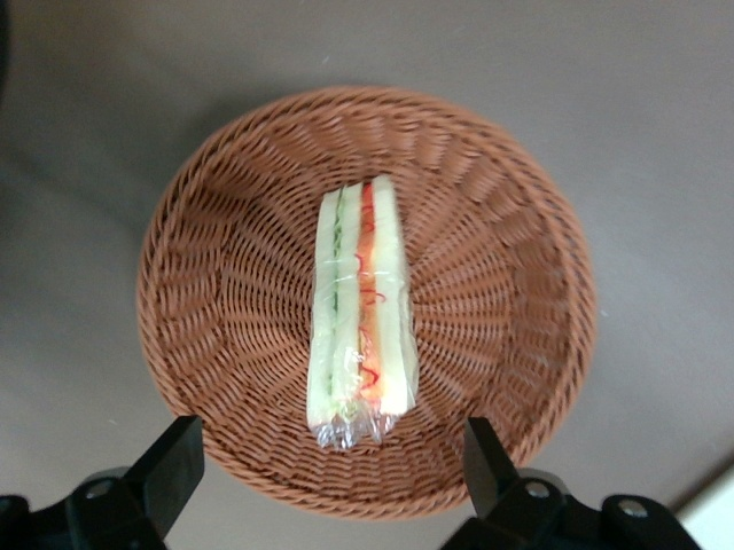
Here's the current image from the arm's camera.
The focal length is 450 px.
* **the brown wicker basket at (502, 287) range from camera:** 311 mm.
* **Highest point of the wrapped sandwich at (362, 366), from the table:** 131 mm.
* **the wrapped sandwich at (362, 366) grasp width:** 55 mm.
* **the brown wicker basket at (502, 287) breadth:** 287 mm.
